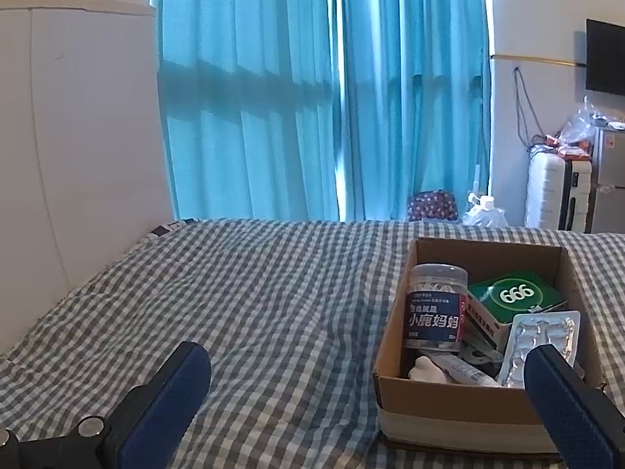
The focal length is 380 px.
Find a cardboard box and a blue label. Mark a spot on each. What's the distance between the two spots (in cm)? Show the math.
Cardboard box: at (420, 413), depth ~ 28.1 cm
Blue label: at (434, 315), depth ~ 36.6 cm
Gap across the image ~ 6.8 cm
Depth gap = 36.6 - 28.1 = 8.5 cm
Total distance = sqrt(gap across the image**2 + depth gap**2) = sqrt(6.8**2 + 8.5**2) = 10.9 cm
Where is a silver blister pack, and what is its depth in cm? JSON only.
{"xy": [558, 329], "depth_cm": 30.5}
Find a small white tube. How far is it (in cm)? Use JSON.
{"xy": [465, 374], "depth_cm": 31.5}
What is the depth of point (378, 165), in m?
2.375
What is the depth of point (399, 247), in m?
0.634
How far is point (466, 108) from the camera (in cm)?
218.5
